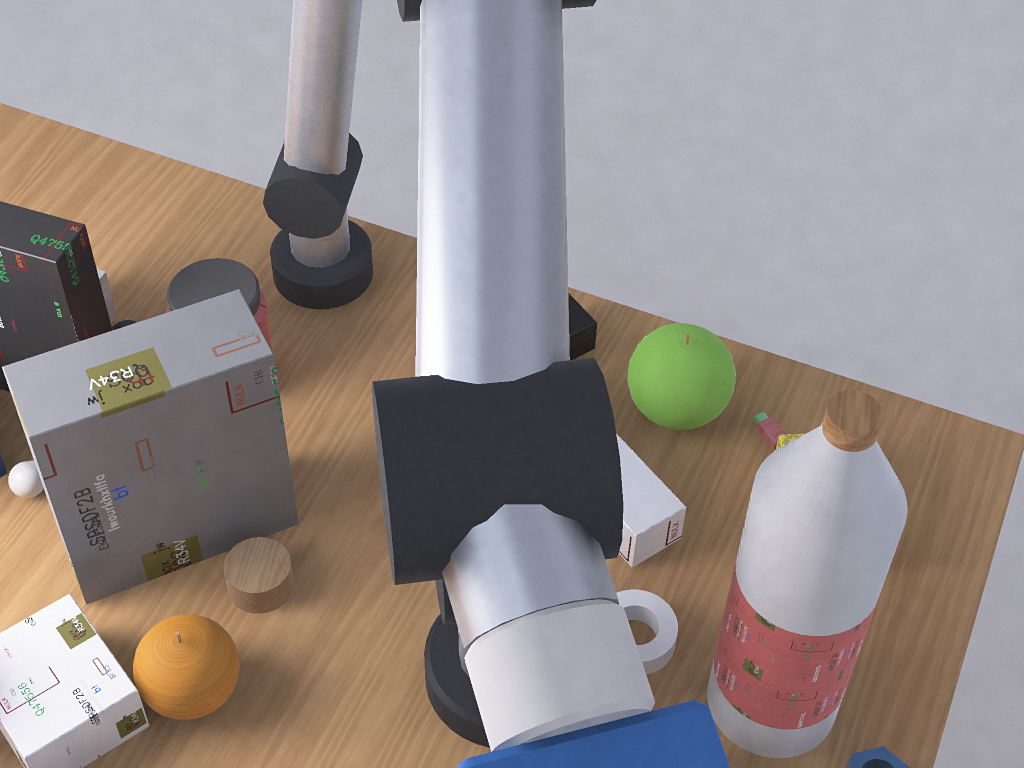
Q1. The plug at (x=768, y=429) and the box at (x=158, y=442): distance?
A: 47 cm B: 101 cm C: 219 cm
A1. A

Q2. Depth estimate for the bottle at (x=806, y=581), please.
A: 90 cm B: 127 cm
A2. A

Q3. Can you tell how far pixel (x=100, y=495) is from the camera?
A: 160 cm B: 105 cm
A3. B

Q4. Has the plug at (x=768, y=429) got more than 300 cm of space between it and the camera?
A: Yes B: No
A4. B

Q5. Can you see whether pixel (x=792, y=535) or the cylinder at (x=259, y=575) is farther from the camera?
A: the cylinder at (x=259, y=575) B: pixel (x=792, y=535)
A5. A

